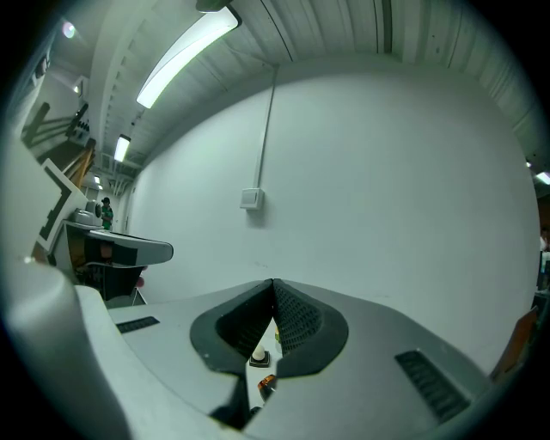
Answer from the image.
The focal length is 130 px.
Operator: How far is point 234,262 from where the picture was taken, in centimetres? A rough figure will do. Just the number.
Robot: 56
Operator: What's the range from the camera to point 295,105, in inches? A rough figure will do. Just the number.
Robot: 22
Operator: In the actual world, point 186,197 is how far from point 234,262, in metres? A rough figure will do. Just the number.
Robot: 0.63
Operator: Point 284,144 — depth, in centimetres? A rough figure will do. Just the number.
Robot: 54
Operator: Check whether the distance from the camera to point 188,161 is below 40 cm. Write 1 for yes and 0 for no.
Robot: 0
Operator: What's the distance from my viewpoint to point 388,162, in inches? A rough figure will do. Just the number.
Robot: 14
